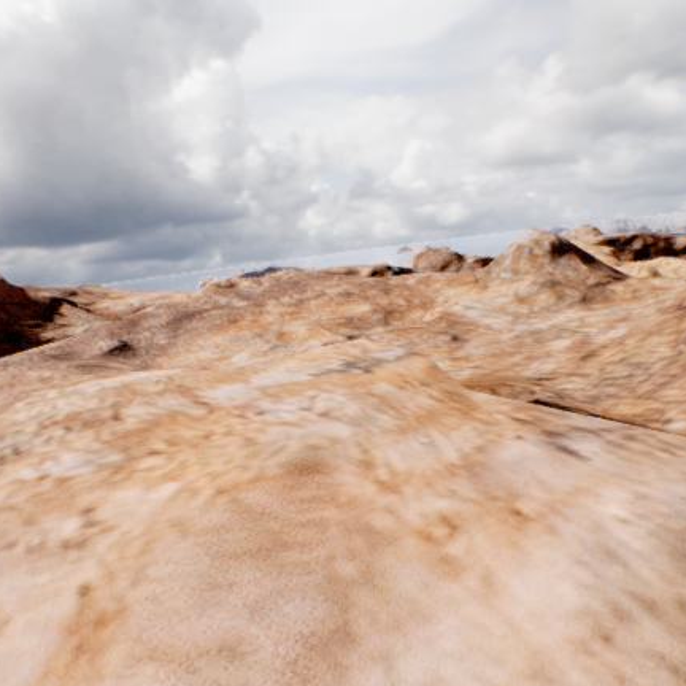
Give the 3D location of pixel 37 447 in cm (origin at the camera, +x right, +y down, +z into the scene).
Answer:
(-346, 118, 534)

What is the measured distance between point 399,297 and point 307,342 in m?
8.14

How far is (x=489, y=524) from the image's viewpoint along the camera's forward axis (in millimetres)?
3523

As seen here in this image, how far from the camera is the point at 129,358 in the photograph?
1434 centimetres

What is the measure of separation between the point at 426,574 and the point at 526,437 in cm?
229

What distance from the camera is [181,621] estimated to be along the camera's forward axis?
2.60 m

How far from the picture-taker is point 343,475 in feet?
14.3

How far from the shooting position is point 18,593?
2861mm

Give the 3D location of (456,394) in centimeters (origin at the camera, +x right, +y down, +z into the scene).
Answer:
(134, 66, 625)

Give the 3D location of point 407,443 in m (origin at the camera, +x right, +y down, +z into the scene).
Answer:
(0.61, 1.00, 4.92)

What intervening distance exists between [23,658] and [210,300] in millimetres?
18674

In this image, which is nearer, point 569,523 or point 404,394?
point 569,523

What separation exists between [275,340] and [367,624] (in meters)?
13.7

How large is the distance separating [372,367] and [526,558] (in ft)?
14.1

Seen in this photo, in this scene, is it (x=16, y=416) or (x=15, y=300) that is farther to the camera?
(x=15, y=300)

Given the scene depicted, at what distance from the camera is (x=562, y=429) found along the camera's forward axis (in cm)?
513

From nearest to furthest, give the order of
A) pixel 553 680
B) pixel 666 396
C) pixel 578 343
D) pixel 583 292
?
pixel 553 680, pixel 666 396, pixel 578 343, pixel 583 292

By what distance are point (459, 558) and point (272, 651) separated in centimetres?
135

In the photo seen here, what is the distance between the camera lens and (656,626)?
8.49 ft

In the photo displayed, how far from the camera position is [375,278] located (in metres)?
26.3

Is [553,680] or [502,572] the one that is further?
[502,572]

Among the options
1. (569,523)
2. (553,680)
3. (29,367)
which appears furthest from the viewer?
(29,367)

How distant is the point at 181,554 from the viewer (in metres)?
3.16
